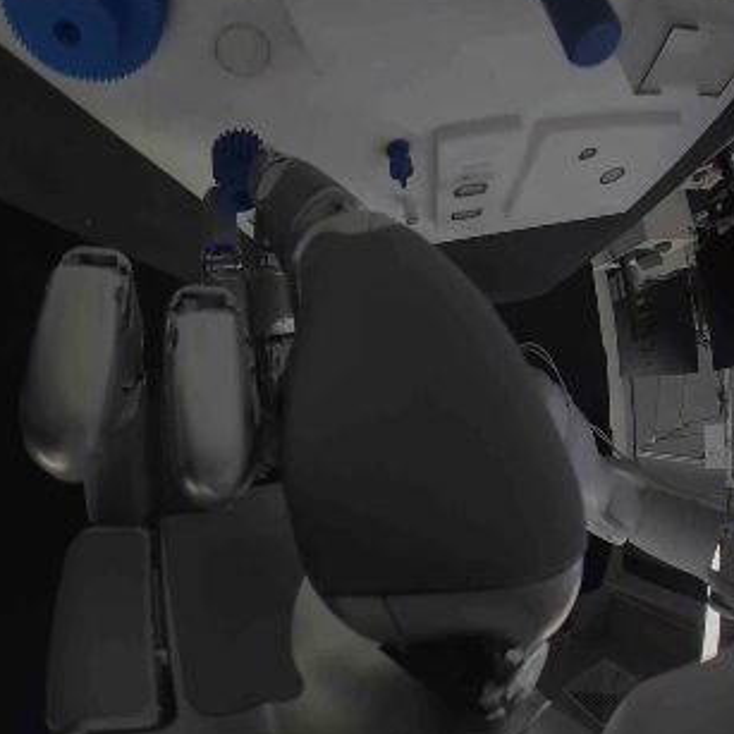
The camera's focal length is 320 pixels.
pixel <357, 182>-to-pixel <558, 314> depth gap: 120.3 centimeters
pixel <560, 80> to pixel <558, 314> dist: 152.4 centimeters
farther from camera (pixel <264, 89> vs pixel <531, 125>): pixel <531, 125>
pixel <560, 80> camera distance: 12.0 centimeters
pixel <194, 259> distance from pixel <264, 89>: 23.3 centimeters
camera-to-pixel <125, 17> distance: 5.4 centimeters
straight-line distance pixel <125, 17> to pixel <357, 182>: 16.3 centimeters
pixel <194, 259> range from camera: 30.1 centimeters
